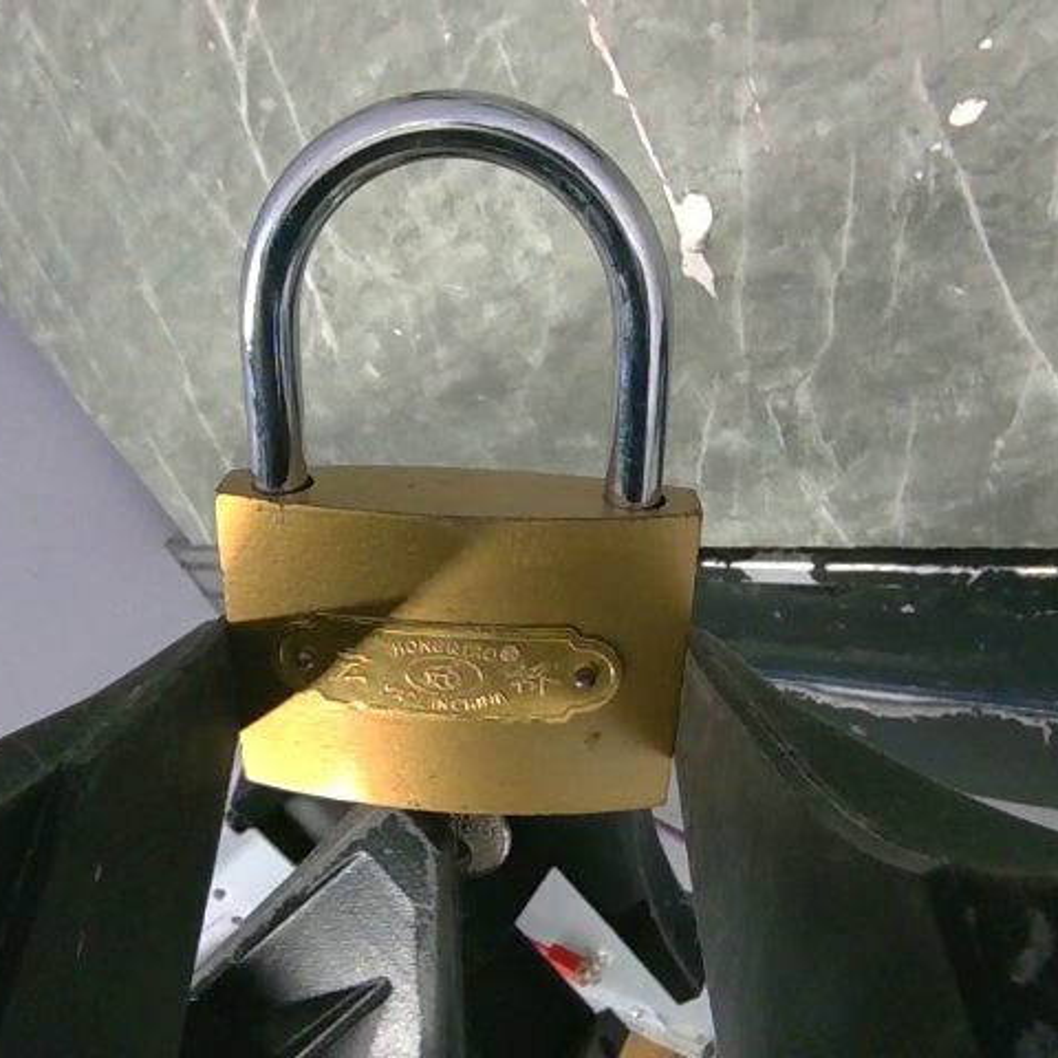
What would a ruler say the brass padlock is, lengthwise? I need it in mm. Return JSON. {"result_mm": 99}
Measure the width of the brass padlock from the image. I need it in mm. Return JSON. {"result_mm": 55}
